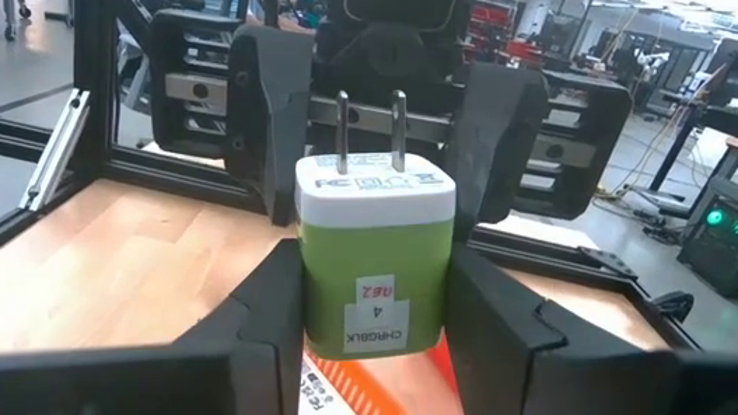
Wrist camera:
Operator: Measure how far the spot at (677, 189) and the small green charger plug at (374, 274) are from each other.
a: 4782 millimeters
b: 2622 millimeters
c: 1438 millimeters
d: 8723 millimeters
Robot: a
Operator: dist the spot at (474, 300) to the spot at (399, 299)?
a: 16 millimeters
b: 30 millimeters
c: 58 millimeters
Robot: a
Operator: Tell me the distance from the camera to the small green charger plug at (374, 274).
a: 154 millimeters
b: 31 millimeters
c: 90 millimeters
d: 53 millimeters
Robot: c
